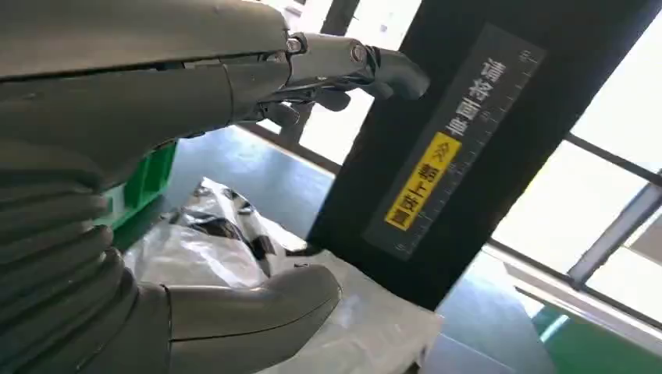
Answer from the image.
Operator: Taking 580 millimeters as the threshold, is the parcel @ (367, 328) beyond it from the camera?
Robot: no
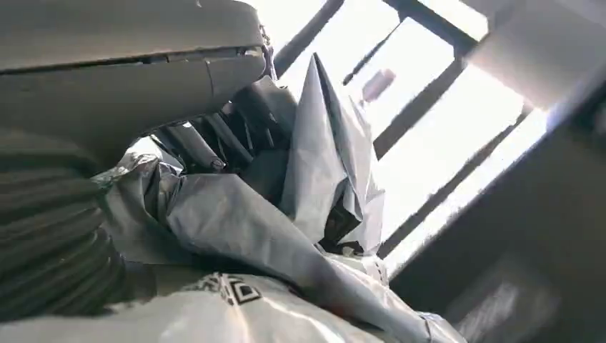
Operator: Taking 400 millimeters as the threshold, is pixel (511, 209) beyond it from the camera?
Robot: no
